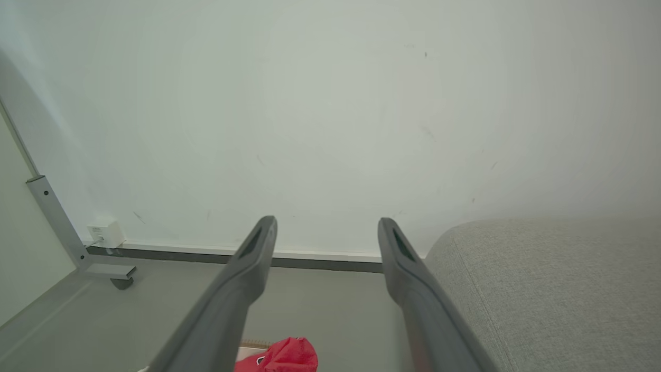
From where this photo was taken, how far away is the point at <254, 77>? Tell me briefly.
Looks like 61.9 cm.
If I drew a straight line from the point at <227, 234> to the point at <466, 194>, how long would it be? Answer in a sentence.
I get 71.6 cm.
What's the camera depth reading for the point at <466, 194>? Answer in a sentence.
I'd say 65.8 cm.
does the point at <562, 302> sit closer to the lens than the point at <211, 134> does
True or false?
true
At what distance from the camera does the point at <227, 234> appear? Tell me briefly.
82.5 cm from the camera.
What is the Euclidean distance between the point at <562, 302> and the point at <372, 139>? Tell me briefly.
approx 47.3 cm
